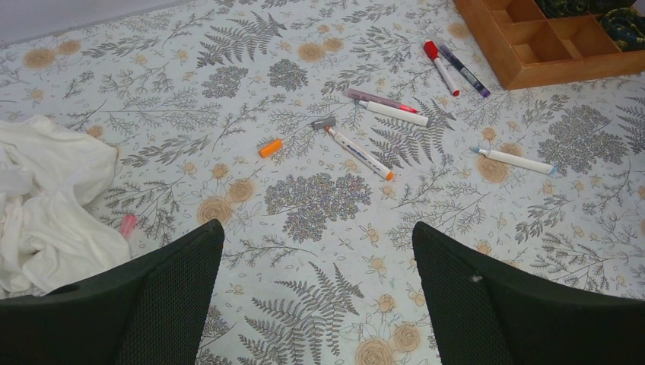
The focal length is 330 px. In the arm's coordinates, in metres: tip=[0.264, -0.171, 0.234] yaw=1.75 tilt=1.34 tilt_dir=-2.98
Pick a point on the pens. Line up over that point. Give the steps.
Pens: pixel (396, 114)
Where the gripper would land: (305, 297)
Gap right in the picture ≈ 0.119 m
Gap up in the picture ≈ 0.245 m
Picture right, in the arm's axes = (cos(yaw), sin(yaw)) = (cos(1.75), sin(1.75)) = (-0.178, 0.984)
Picture up, in the arm's axes = (-sin(yaw), cos(yaw)) = (-0.984, -0.178)
Move = gap right × picture right + gap up × picture up = 0.119 × (-0.178, 0.984) + 0.245 × (-0.984, -0.178) = (-0.262, 0.073) m
New position = tip + move = (0.264, -0.171) + (-0.262, 0.073) = (0.002, -0.098) m
Distance to move = √((-0.262)² + 0.073²) = 0.272 m
Already lined up (within 0.02 m)? 0.272 ≥ 0.02, so no
